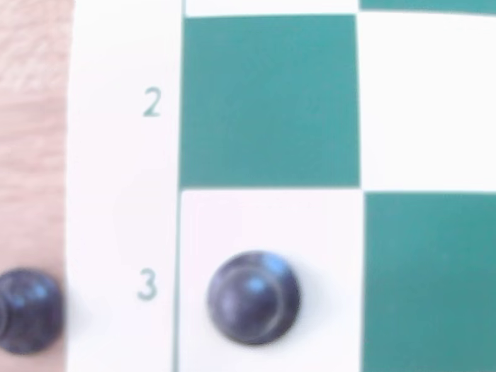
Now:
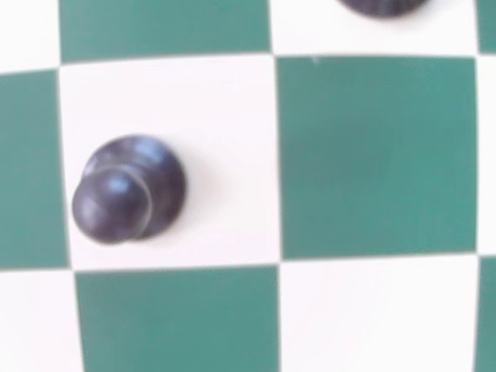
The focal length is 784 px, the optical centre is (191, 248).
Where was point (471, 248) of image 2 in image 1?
out of view
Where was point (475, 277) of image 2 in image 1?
out of view
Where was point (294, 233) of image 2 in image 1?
out of view
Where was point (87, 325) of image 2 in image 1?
out of view
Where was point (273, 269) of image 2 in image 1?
out of view
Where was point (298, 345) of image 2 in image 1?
out of view
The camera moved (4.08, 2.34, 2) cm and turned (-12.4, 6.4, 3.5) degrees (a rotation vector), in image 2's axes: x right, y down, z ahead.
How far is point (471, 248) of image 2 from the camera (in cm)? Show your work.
In image 1: out of view, so can't triangulate
Depth by eye ≈ 13.4 cm
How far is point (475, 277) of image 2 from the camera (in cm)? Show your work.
In image 1: out of view, so can't triangulate
Depth by eye ≈ 13.5 cm
